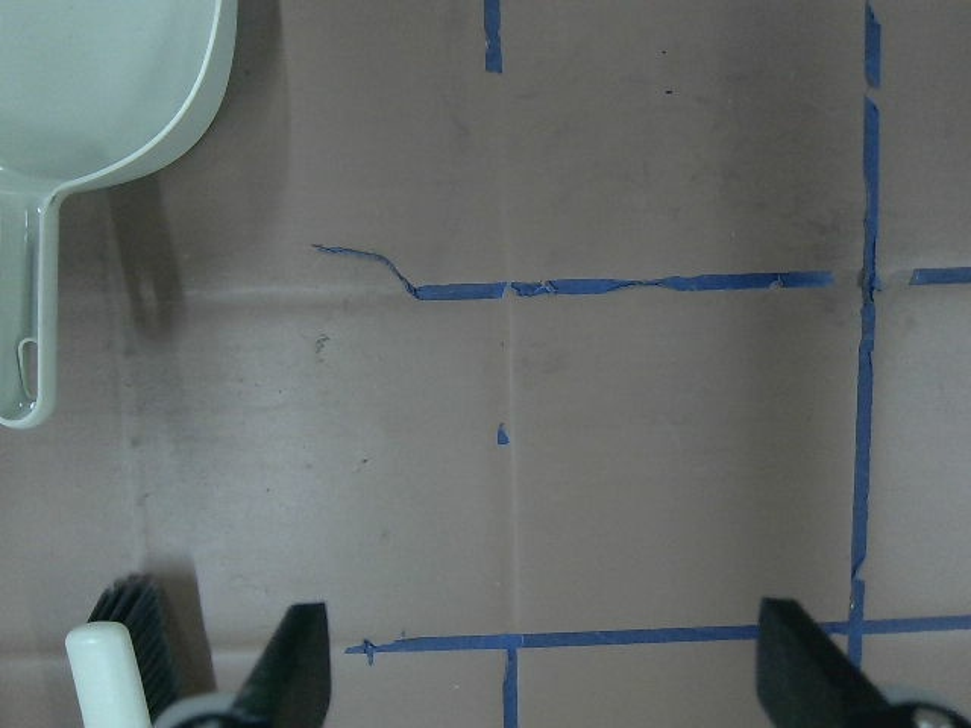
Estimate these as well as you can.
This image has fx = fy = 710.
Must the jaws be moved left so they line up with the pale green dustpan at (113, 84)?
yes
Depth to the pale green dustpan at (113, 84), please. In cm, please. Tell me briefly.
43.7 centimeters from the camera.
Up or down, and how much, to bring the fingers in line with the pale green dustpan at (113, 84) in the wrist camera picture (cm)? Tell me briefly.
Go 20.0 centimeters up.
